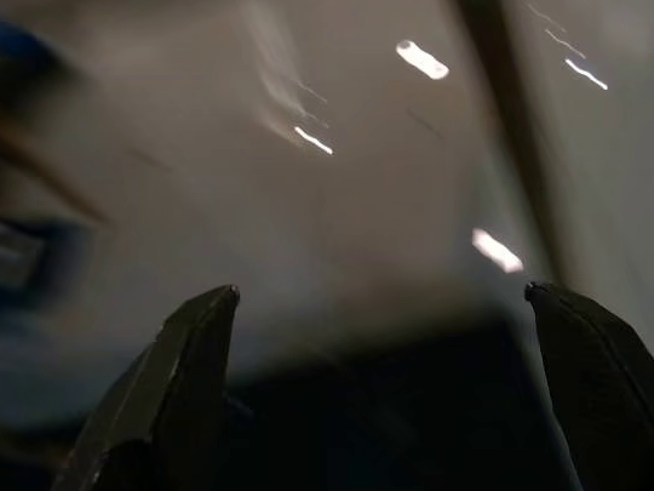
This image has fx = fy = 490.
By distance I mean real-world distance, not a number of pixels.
Straight-line distance, point 114,411 to point 618,406: 0.075m.
The distance from the camera to point 171,388 comes out to 0.076m.
The distance between the lens and point 618,406 is 0.075m.
The camera depth at point 179,325 is 0.083m.
Between point 587,450 and point 179,325, the distance is 0.074m.
Along the camera's viewing axis, point 109,412 is 0.071m out.
In camera coordinates, point 114,411 has a depth of 0.071m.
